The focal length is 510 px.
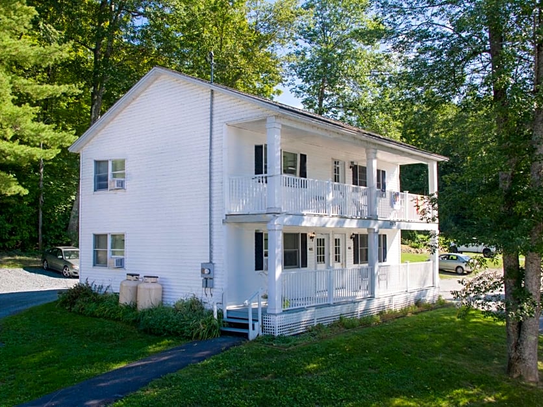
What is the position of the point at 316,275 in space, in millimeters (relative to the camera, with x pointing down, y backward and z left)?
(2056, -14466, -1290)

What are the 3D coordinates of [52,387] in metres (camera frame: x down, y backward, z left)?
(3.42, -9.53, 4.08)

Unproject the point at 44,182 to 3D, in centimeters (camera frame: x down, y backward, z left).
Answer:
(-134, -3188, 1414)

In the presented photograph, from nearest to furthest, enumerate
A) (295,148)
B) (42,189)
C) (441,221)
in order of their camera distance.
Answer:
(441,221), (295,148), (42,189)

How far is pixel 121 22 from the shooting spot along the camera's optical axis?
101ft

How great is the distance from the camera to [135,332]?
13.6 metres

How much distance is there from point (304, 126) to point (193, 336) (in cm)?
640

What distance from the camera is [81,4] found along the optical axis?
30.3 meters

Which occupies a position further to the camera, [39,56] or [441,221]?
[39,56]

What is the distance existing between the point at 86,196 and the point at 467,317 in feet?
45.7

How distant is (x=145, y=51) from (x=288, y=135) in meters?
19.4

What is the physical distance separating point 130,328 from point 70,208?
2173 cm

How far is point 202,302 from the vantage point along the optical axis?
47.3 ft

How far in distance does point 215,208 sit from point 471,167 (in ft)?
23.1

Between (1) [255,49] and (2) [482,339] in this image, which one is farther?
(1) [255,49]

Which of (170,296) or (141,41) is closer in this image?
(170,296)

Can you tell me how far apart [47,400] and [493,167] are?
31.3 ft

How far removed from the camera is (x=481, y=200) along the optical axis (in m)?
10.9

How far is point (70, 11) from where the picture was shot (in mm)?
29811

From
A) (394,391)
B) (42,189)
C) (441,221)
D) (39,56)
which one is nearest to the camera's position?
(394,391)

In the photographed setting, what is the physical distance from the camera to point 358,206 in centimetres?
1664

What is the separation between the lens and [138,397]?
350 inches

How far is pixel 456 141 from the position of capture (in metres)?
14.6
